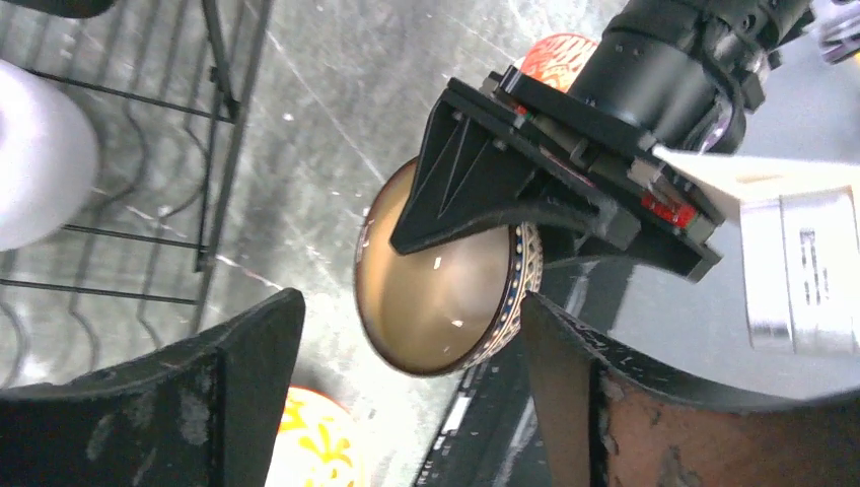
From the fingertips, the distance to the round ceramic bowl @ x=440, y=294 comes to 5 cm.
